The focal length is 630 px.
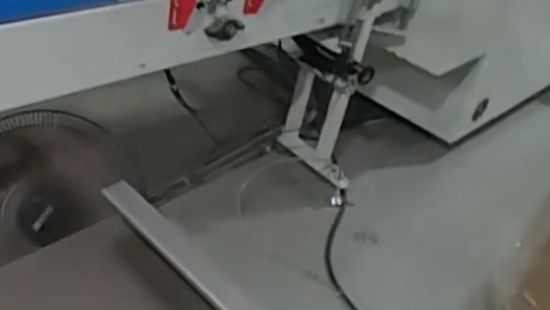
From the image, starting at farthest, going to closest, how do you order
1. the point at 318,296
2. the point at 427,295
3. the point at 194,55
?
the point at 427,295 > the point at 318,296 > the point at 194,55

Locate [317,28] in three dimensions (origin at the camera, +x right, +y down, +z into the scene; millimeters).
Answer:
(120, -367, 1833)

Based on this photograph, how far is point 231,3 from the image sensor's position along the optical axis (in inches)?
58.30

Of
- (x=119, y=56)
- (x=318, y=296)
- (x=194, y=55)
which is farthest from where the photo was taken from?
(x=318, y=296)

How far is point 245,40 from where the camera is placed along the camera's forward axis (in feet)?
5.033

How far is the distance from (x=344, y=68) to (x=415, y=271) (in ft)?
2.472

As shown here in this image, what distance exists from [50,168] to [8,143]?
0.134 metres

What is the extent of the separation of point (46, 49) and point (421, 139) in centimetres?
206.4

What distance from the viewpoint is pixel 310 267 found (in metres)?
1.990

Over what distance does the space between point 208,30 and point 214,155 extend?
98.7cm

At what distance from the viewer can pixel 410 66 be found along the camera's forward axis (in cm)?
234.4

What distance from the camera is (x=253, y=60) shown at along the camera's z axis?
287.1 cm

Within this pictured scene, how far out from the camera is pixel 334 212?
7.564 feet

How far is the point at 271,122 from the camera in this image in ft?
8.154

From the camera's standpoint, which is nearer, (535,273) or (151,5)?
(151,5)

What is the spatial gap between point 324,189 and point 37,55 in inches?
53.48

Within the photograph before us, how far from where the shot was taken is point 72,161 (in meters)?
1.504

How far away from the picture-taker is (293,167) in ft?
7.317

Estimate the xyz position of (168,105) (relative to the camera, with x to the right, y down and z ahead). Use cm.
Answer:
(-39.6, -18.4, 229.3)

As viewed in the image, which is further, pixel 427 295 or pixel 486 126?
pixel 486 126

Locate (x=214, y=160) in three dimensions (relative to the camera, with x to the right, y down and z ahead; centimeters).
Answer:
(-23.3, 1.9, 238.5)

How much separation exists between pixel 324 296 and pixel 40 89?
1115 millimetres
